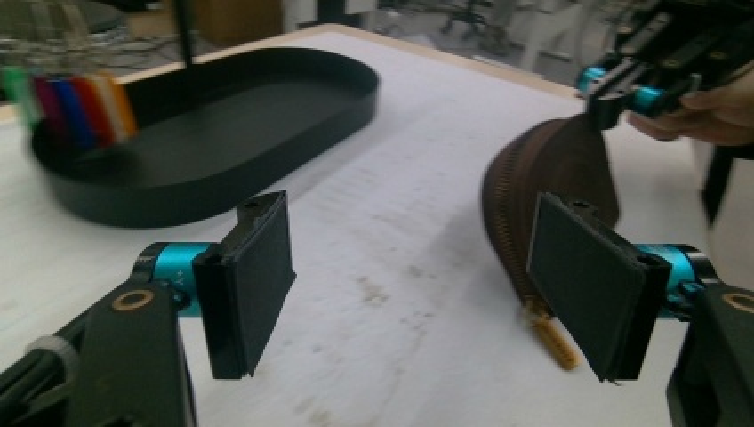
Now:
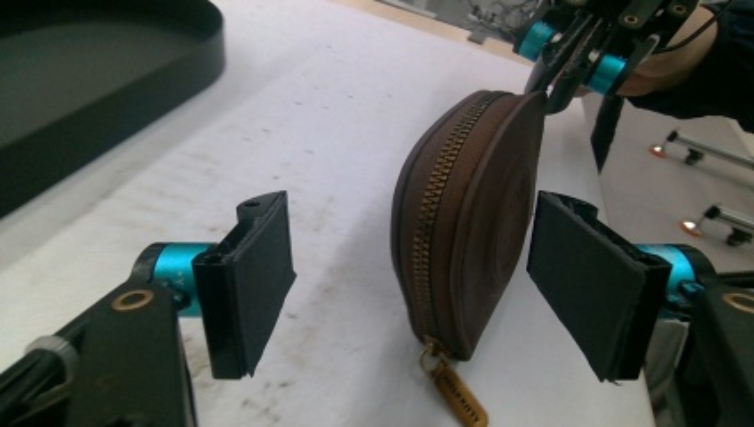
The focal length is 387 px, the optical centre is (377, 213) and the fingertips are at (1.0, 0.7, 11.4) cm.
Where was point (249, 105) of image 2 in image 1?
[396, 140]
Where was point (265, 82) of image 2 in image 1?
[407, 124]
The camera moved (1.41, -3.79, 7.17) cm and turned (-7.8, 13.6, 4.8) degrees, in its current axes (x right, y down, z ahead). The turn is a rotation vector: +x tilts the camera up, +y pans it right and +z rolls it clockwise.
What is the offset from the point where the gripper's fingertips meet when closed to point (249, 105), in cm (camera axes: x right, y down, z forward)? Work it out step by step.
In image 1: (396, 140)
Lens distortion: small
With the camera's turn undone = (396, 140) rotated by (7.8, -13.6, -4.8) degrees = (293, 84)
Disparity in x = 293 - 249 = 44 px
Pixels from centre = 293 - 377 = -84 px
Depth = (focal length * move right - pixels from centre * move ahead) / disparity = (387 * 1.41 - (-84) * 7.17) / 44 = (545.67 - (-602.28)) / 44 = 1147.95 / 44 = 26.1 cm
Right of the camera = (x - centre x) * depth / focal length = (249 - 377) * 26.1 / 387 = -8.6 cm
Down from the camera = (y - centre y) * depth / focal length = (105 - 213) * 26.1 / 387 = -7.3 cm
From the fingertips = (right, down, depth) - fingertips = (-8.6, -7.3, 26.1) - (1.0, 0.7, 11.4) = (-9.6, -8.0, 14.7) cm
Between the fingers? no
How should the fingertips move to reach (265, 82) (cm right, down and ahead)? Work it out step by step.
In image 1: (407, 124)
Lens distortion: small
With the camera's turn undone = (407, 124) rotated by (7.8, -13.6, -4.8) degrees = (303, 66)
Disparity in x = 303 - 265 = 38 px
Pixels from centre = 303 - 377 = -74 px
Depth = (focal length * move right - pixels from centre * move ahead) / disparity = (387 * 1.41 - (-74) * 7.17) / 38 = (545.67 - (-530.58)) / 38 = 1076.25 / 38 = 28.3 cm
Right of the camera = (x - centre x) * depth / focal length = (265 - 377) * 28.3 / 387 = -8.2 cm
Down from the camera = (y - centre y) * depth / focal length = (82 - 213) * 28.3 / 387 = -9.6 cm
From the fingertips = (right, down, depth) - fingertips = (-8.2, -9.6, 28.3) - (1.0, 0.7, 11.4) = (-9.2, -10.3, 16.9) cm
Between the fingers? no
